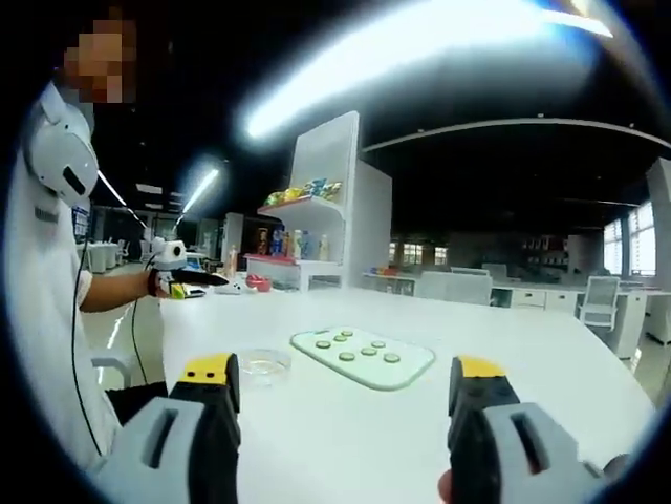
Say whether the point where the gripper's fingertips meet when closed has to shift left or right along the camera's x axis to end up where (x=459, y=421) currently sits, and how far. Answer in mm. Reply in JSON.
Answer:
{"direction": "right", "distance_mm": 31}

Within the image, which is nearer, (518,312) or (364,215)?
(518,312)

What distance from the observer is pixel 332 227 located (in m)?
1.47

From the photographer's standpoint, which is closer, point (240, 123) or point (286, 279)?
point (286, 279)

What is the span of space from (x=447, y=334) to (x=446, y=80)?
257.3 cm

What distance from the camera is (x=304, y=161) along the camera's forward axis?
1.78m

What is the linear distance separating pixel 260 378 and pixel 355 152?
1511 mm

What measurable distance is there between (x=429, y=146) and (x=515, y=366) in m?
3.58

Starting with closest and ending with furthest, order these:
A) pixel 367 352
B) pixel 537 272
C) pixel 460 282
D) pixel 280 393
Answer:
1. pixel 280 393
2. pixel 367 352
3. pixel 460 282
4. pixel 537 272

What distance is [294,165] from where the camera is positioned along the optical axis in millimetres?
1884

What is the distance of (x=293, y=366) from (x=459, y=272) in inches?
84.23

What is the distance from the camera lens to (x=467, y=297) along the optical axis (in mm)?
1041

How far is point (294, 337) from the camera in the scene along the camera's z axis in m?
0.47

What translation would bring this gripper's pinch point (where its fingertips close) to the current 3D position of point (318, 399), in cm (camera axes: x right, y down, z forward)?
(-5.1, 14.4, 12.4)

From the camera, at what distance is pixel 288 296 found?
0.97 m

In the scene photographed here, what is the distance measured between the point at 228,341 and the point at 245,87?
2.90 meters

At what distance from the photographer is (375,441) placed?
0.17 meters

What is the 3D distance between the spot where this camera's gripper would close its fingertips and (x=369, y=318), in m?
0.60

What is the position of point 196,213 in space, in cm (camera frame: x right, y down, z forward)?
(-492.8, -128.2, 594.6)

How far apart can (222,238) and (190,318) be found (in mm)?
6738

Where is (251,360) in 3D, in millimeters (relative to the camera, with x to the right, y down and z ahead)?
(-172, 193, 336)

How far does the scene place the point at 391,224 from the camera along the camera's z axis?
13.661ft

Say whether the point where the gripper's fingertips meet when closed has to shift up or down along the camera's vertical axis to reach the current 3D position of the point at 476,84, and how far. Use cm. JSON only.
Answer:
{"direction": "up", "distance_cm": 193.1}

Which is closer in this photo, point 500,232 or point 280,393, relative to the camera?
point 280,393

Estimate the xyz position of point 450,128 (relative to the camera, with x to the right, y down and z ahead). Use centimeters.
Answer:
(136.6, -164.7, 237.0)

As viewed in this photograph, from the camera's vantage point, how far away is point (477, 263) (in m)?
3.67

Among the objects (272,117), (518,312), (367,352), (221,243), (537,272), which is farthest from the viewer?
(221,243)
